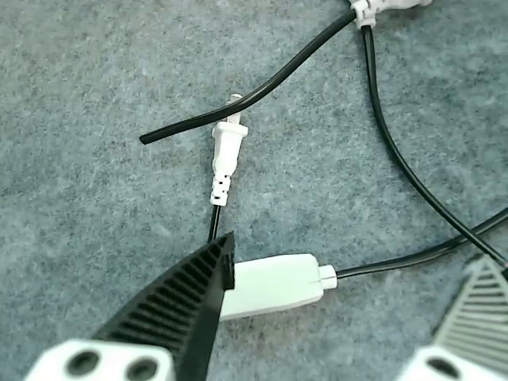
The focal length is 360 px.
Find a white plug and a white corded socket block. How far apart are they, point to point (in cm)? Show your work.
White plug: pixel (228, 134), depth ≈ 16.5 cm
White corded socket block: pixel (281, 282), depth ≈ 14.0 cm
Gap in the image plane ≈ 6.6 cm
Depth gap = 16.5 - 14.0 = 2.5 cm
Straight-line distance = √(gap in the image plane² + depth gap²) = √(6.6² + 2.5²) = 7.1 cm
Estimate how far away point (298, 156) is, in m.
0.18
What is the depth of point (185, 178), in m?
0.18
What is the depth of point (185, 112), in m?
0.19
